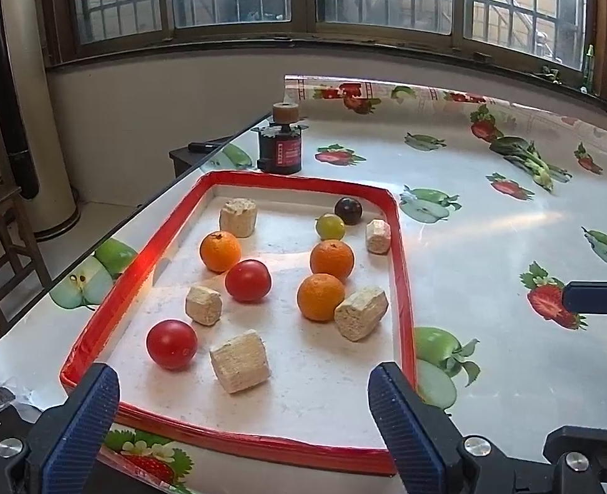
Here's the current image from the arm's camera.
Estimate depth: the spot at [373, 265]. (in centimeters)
~33.8 centimeters

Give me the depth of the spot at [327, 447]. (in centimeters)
~16.4 centimeters

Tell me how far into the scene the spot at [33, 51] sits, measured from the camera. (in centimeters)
~133.5 centimeters

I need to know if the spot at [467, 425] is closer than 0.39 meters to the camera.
yep

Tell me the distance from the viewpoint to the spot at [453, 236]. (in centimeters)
~39.0 centimeters

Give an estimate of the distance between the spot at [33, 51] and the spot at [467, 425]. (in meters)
~2.065 meters

